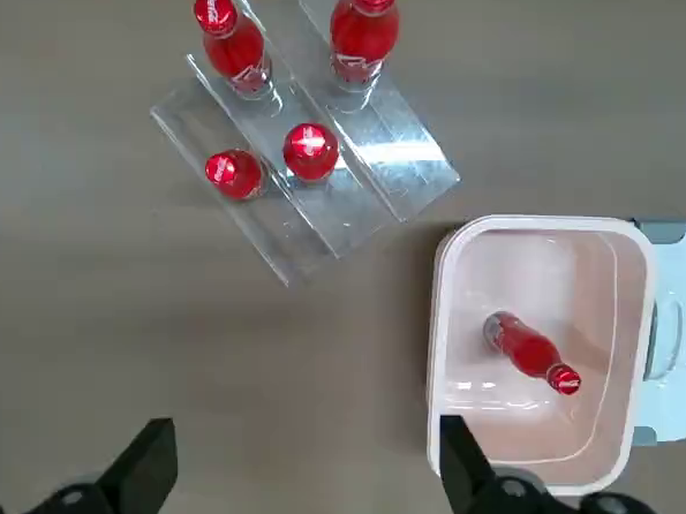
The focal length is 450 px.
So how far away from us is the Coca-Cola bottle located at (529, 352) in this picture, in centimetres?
51.8cm
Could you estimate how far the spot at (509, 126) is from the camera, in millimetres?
590mm
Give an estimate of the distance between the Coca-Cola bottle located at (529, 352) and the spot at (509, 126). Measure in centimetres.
29.2cm
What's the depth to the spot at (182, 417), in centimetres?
64.2cm
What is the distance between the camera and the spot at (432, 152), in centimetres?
46.2cm
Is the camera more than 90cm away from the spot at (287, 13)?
no
